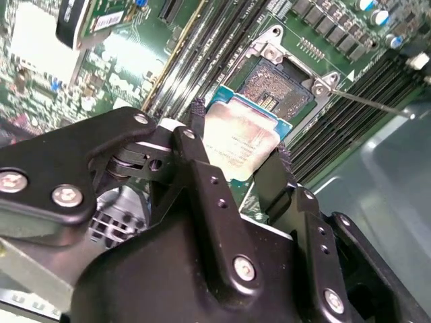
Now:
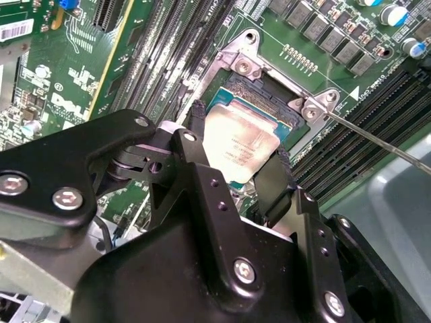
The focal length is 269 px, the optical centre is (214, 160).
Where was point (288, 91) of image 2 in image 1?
[302, 73]
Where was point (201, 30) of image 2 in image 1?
[239, 25]
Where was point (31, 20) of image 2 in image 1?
[122, 12]
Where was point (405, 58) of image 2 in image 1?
[387, 49]
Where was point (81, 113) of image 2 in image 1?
[133, 91]
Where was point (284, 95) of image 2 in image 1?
[299, 76]
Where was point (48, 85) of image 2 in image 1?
[108, 67]
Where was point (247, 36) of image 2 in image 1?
[273, 30]
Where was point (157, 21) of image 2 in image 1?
[206, 17]
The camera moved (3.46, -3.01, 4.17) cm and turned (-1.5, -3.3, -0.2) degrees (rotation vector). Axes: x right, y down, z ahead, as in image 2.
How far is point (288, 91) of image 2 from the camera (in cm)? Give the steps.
Same point in image 1: (302, 73)
Lens distortion: small
Without the rotation = (302, 73) rotated by (1.5, 3.3, 0.2) degrees = (321, 64)
Disparity in x = 321 - 288 = 33 px
Pixels from centre = 321 - 214 = 107 px
Depth = (focal length · move right - pixels from centre · move ahead) / disparity = (269 · 3.46 - 107 · 4.17) / 33 = (930.74 - 446.19) / 33 = 484.55 / 33 = 14.7 cm
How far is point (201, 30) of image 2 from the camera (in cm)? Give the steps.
Same point in image 1: (239, 25)
Lens distortion: small
Without the rotation = (239, 25) rotated by (1.5, 3.3, 0.2) degrees = (256, 15)
Disparity in x = 256 - 201 = 55 px
Pixels from centre = 256 - 214 = 42 px
Depth = (focal length · move right - pixels from centre · move ahead) / disparity = (269 · 3.46 - 42 · 4.17) / 55 = (930.74 - 175.14) / 55 = 755.6 / 55 = 13.7 cm
